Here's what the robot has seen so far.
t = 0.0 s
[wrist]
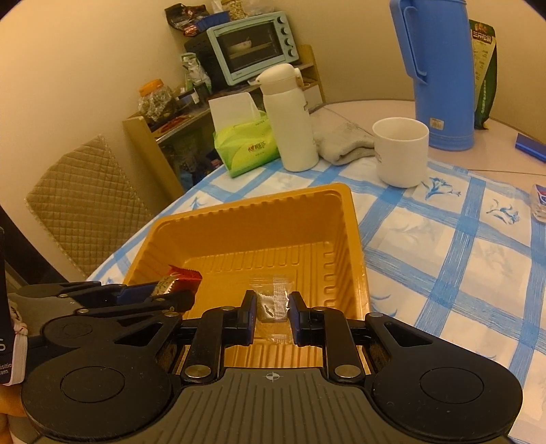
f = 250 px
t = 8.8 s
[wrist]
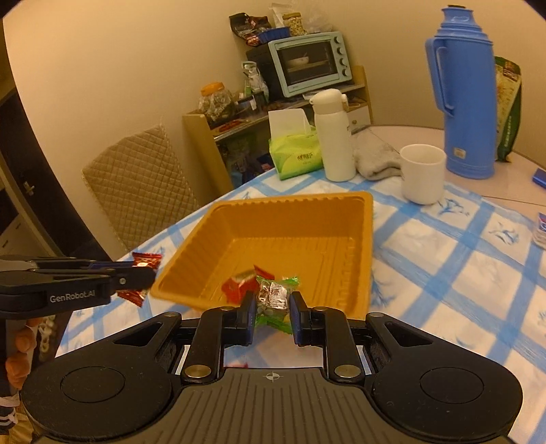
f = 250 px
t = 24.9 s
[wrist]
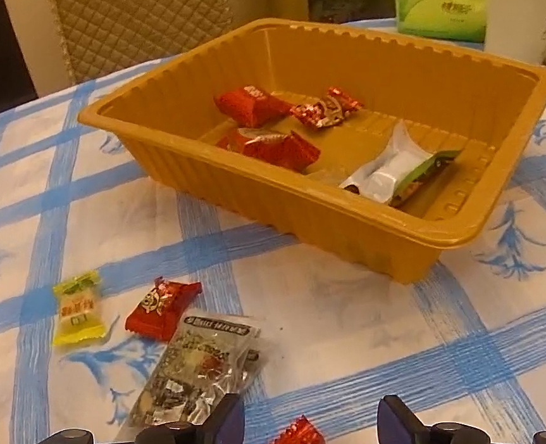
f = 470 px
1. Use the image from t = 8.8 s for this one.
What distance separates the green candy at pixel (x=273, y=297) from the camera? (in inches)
5.6
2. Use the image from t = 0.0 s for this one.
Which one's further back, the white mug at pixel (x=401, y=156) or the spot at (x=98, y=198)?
spot at (x=98, y=198)
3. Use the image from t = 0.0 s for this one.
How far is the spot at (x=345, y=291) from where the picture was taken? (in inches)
8.8
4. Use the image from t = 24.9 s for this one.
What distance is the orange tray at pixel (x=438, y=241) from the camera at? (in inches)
6.8
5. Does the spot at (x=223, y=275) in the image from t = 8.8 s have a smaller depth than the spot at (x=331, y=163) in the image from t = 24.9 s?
nope
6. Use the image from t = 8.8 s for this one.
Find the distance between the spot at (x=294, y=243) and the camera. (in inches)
16.1
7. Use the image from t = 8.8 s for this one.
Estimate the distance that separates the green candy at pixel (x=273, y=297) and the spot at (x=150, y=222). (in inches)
44.0
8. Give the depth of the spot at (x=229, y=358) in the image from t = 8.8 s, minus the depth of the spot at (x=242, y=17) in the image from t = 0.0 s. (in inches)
-22.0
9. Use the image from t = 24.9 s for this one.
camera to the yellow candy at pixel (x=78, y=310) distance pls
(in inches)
9.8
